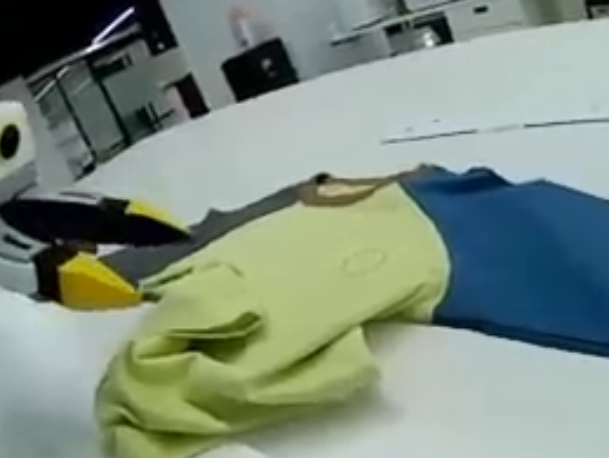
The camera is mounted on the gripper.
> Range to the point at (186,31)?
A: 312 centimeters
B: 216 centimeters
A
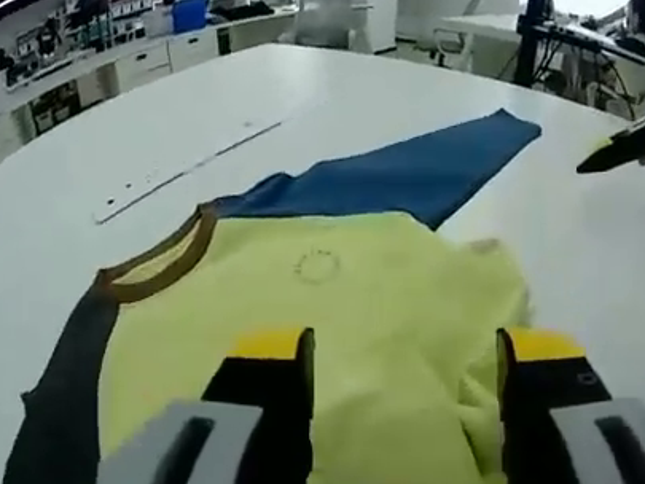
> Range to the point at (610,166)?
A: 41 centimeters
B: 22 centimeters
C: 76 centimeters
D: 141 centimeters
B
